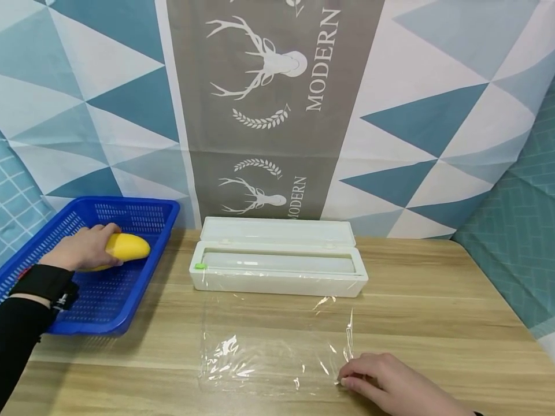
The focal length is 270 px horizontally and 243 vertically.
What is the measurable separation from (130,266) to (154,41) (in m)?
0.48

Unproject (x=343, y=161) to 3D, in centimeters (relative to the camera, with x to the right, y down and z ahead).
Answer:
(13.1, -10.4, 55.2)

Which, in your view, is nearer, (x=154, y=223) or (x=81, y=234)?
(x=81, y=234)

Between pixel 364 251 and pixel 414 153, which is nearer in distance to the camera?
pixel 414 153

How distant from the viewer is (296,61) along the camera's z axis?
42.0 centimetres

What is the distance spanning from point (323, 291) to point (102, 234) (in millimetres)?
438

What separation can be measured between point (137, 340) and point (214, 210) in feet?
1.10

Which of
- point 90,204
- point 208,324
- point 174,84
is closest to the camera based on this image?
point 174,84

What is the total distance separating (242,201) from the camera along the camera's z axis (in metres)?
0.62

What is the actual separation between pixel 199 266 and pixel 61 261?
219 mm

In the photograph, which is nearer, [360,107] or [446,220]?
[360,107]

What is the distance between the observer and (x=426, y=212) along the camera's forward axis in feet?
2.16

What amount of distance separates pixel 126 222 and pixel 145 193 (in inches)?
4.26

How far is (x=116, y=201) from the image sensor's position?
0.62 metres

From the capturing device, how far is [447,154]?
0.53m

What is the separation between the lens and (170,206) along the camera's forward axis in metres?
0.61

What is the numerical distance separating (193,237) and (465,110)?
24.48 inches

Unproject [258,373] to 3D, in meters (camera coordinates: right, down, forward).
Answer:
(-0.032, 0.301, 0.440)

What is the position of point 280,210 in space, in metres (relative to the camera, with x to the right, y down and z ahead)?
(0.005, 0.007, 0.645)

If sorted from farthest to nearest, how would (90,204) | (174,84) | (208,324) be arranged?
(90,204)
(208,324)
(174,84)

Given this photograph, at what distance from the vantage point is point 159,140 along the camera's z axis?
1.693 ft

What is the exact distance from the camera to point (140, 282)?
435 mm

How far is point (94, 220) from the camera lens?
25.27 inches
